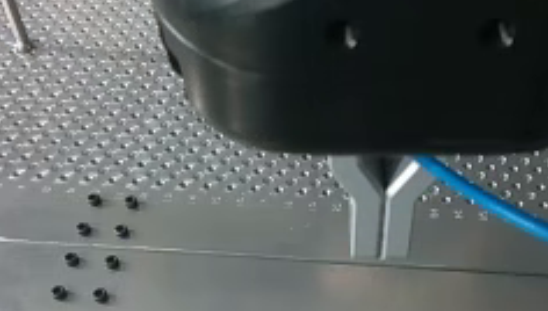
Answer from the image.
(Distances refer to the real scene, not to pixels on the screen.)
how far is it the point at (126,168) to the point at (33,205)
about 7.9 cm
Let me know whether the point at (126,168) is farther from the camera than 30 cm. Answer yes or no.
yes
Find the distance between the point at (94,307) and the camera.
about 51.6 cm
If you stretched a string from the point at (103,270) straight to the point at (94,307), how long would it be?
about 3.3 cm
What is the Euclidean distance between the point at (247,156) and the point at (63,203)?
about 15.5 cm
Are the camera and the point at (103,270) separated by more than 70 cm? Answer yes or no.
no
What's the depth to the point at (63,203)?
about 58.9 cm
